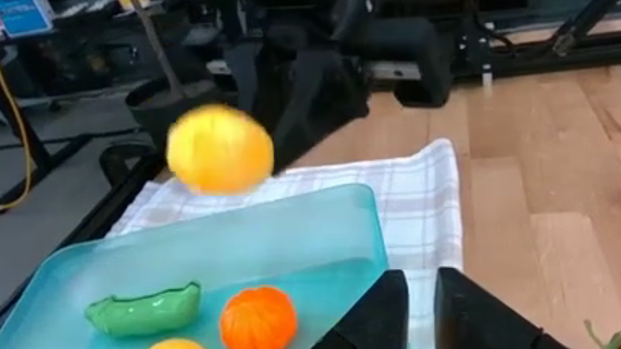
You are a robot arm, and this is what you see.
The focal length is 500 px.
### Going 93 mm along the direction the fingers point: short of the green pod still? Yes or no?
yes

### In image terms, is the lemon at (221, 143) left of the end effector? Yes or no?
yes

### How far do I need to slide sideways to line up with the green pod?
Estimate: 180 mm to the left.

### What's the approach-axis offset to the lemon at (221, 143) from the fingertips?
About 135 mm.

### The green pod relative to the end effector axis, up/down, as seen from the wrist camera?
That's 143 mm down, gripper frame.

